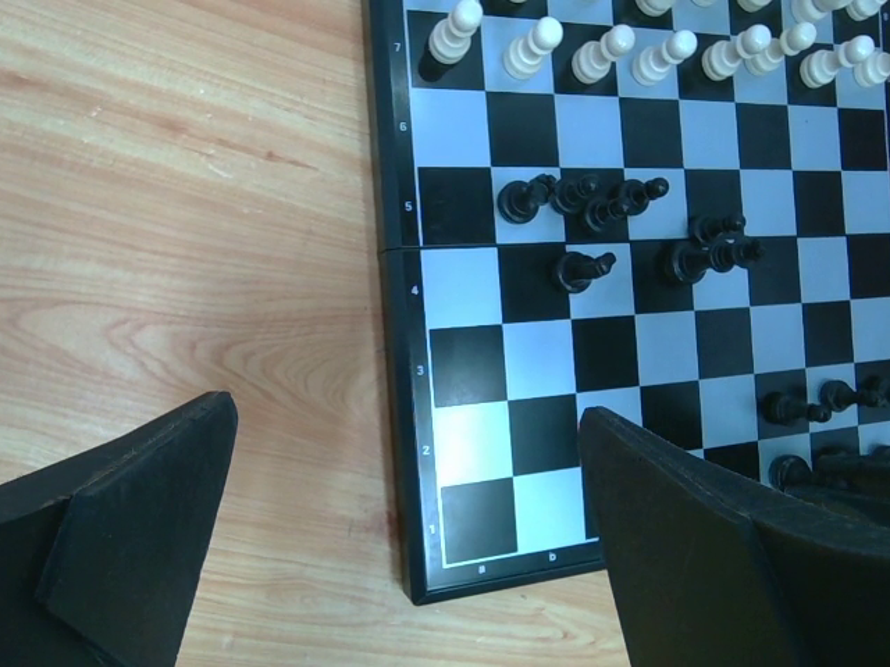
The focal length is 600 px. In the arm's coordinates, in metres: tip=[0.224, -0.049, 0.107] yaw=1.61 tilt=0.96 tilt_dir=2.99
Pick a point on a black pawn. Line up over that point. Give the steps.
Black pawn: pixel (579, 270)
Where the gripper would land: (341, 397)
Error right in the image ≈ 0.089 m
Error up in the image ≈ 0.053 m
Image right, in the arm's axes = (cos(yaw), sin(yaw)) = (cos(1.61), sin(1.61)) = (-0.039, 0.999)
Image up, in the arm's axes = (-sin(yaw), cos(yaw)) = (-0.999, -0.039)
Move = error right * image right + error up * image up = 0.089 * (-0.039, 0.999) + 0.053 * (-0.999, -0.039) = (-0.056, 0.087) m
Goal = tip + move = (0.224, -0.049) + (-0.056, 0.087) = (0.168, 0.038) m
Length of the move = sqrt((-0.056)^2 + 0.087^2) = 0.103 m
Lined up before moving (within 0.02 m)? 0.103 >= 0.02, so no
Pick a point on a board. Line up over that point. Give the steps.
Board: pixel (516, 353)
Where the gripper would land: (341, 397)
Error right in the image ≈ 0.069 m
Error up in the image ≈ 0.019 m
Image right, in the arm's axes = (cos(yaw), sin(yaw)) = (cos(1.61), sin(1.61)) = (-0.039, 0.999)
Image up, in the arm's axes = (-sin(yaw), cos(yaw)) = (-0.999, -0.039)
Move = error right * image right + error up * image up = 0.069 * (-0.039, 0.999) + 0.019 * (-0.999, -0.039) = (-0.022, 0.068) m
Goal = tip + move = (0.224, -0.049) + (-0.022, 0.068) = (0.202, 0.019) m
Length of the move = sqrt((-0.022)^2 + 0.068^2) = 0.071 m
Lined up before moving (within 0.02 m)? 0.071 >= 0.02, so no
